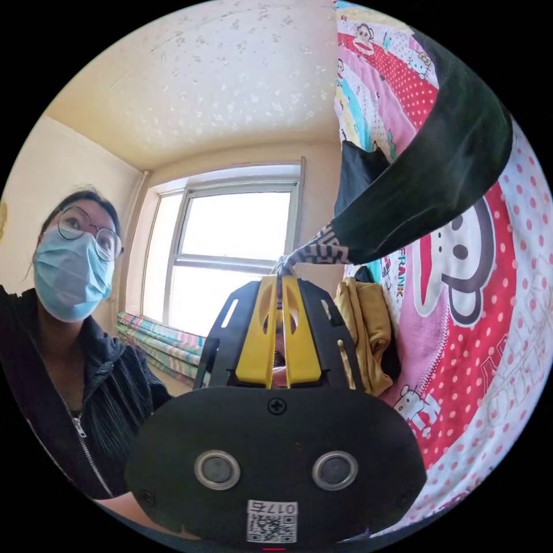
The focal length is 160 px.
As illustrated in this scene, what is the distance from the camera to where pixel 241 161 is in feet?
4.218

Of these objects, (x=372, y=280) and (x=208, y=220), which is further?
(x=208, y=220)

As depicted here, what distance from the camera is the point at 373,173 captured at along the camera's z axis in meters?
0.279

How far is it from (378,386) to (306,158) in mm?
1556

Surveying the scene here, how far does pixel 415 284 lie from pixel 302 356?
228 millimetres

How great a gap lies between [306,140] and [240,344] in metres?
1.716

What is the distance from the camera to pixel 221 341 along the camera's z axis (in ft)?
0.234

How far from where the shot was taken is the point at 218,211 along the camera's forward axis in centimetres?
154.7

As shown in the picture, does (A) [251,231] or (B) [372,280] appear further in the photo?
(A) [251,231]

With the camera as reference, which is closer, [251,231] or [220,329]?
[220,329]

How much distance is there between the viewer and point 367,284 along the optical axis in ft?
1.030

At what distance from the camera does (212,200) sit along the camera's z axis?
157.3cm

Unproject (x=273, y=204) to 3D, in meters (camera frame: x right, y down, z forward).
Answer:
(-0.019, -0.739, 1.423)

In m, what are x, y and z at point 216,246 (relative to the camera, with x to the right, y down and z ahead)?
(-0.590, -0.351, 1.518)

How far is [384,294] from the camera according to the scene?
0.931 feet

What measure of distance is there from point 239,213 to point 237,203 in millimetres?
131

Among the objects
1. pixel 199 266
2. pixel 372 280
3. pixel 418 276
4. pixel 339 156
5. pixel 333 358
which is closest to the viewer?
pixel 333 358

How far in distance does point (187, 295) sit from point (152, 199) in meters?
1.447

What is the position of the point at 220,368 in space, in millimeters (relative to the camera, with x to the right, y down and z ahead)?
(-24, 37, 61)

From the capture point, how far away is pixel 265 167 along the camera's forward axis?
1.277 metres

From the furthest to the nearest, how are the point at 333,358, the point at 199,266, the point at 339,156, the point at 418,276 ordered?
the point at 199,266
the point at 339,156
the point at 418,276
the point at 333,358

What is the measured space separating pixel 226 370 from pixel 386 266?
1.112 ft

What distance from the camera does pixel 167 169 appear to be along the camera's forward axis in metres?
1.469
